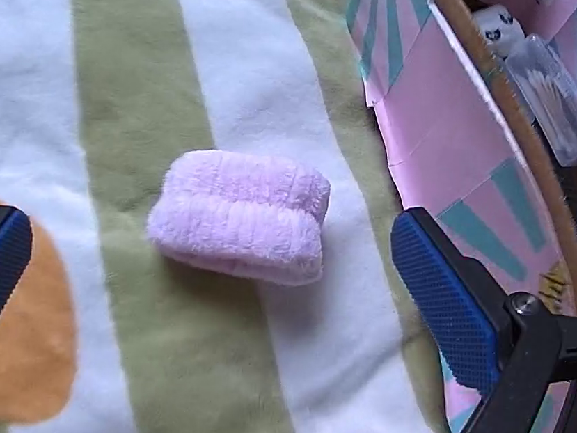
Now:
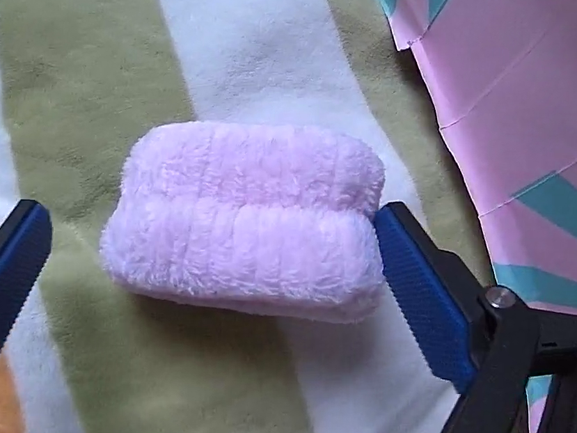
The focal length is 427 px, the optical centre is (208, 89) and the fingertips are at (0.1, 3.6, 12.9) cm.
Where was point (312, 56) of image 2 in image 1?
[300, 109]
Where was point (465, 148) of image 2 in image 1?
[406, 181]
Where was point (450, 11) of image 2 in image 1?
[400, 82]
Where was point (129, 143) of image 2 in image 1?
[169, 161]
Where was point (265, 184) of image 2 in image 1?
[250, 190]
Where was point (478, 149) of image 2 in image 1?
[414, 182]
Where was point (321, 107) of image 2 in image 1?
[301, 145]
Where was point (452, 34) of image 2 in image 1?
[400, 99]
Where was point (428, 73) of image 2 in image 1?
[385, 125]
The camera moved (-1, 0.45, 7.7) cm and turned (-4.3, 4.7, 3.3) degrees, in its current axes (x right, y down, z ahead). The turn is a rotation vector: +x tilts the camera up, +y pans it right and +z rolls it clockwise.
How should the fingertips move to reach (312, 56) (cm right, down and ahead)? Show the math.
Match in image 1: (300, 109)
Lens distortion: small
Corrected for the turn = (300, 109) rotated by (4.3, -4.7, -3.3) degrees = (264, 73)
Shift in x = 264 - 312 = -48 px
Pixels from centre = 264 - 208 = 56 px
Depth = (focal length * move right - pixels from centre * move ahead) / shift = (427 * (-1) - 56 * 7.7) / (-48) = (-427 - 431.2) / (-48) = -858.2 / (-48) = 17.9 cm
Right of the camera = (x - centre x) * depth / focal length = (312 - 208) * 17.9 / 427 = 4.4 cm
Down from the camera = (y - centre y) * depth / focal length = (56 - 89) * 17.9 / 427 = -1.4 cm
From the fingertips = (right, down, depth) - fingertips = (4.4, -1.4, 17.9) - (0.1, 3.6, 12.9) = (4.3, -5.0, 5.0) cm
Is that point where the fingertips would close? no
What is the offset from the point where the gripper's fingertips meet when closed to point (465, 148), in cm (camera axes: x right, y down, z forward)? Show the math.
Match in image 1: (406, 181)
Lens distortion: too large to triangulate
Estimated depth ~ 14.6 cm
Right of the camera ~ 10.2 cm
Down from the camera ~ 2.3 cm
From the fingertips = (right, down, depth) - fingertips = (10.2, 2.3, 14.6) - (0.1, 3.6, 12.9) = (10.1, -1.3, 1.7) cm
Is that point where the fingertips would close? no
